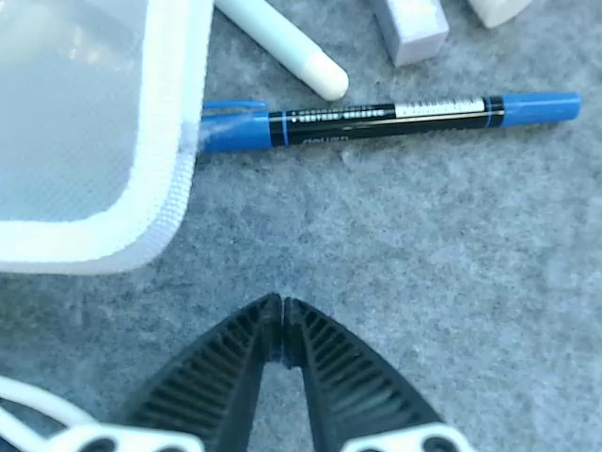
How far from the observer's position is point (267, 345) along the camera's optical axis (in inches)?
4.35

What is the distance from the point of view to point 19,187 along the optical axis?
0.143 m

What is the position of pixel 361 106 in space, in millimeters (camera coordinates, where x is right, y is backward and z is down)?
(16, -139, -39)

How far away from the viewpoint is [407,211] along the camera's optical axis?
0.140 metres

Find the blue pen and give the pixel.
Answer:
(375, 121)

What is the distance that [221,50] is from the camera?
5.88 inches

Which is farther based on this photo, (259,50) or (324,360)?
(259,50)

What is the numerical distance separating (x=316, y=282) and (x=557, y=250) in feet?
0.257

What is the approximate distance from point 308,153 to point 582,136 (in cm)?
9.2

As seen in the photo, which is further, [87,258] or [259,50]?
[259,50]

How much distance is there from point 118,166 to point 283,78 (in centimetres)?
6.4

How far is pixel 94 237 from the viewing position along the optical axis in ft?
0.315

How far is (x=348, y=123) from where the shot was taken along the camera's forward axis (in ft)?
0.451

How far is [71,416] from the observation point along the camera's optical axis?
0.130 metres

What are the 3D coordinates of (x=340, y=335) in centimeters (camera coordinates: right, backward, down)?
(0.7, -10.6, 2.7)

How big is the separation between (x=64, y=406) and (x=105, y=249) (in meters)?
0.068

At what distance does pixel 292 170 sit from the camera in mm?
143
